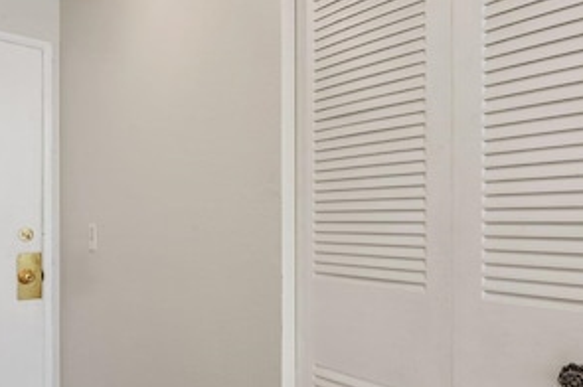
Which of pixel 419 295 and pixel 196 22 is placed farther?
pixel 196 22

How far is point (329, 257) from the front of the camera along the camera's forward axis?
4.20 ft

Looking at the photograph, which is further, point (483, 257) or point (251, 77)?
point (251, 77)

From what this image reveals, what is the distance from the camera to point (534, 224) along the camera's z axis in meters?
0.89

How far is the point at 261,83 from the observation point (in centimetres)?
140

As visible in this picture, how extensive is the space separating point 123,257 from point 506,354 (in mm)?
1536

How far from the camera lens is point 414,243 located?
1.09 meters

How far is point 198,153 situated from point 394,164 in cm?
73

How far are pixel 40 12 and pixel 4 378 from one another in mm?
1804

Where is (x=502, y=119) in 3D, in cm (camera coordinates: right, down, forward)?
(39, -13, 94)

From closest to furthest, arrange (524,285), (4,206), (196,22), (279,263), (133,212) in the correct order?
(524,285), (279,263), (196,22), (133,212), (4,206)

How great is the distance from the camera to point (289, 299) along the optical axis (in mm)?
1338

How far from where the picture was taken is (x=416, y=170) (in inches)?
42.9

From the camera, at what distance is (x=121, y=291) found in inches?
79.7

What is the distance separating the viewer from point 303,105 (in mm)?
1356

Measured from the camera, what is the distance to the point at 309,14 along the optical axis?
135 cm

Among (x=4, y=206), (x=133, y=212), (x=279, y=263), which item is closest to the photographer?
(x=279, y=263)

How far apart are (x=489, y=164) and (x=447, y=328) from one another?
34cm

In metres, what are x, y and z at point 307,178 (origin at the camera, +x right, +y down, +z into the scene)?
(0.04, -0.03, 1.34)

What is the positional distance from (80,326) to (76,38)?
1.37 metres

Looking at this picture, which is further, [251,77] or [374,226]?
[251,77]

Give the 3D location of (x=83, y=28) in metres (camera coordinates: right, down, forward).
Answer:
(-0.96, -0.76, 2.42)

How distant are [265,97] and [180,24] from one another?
0.56m
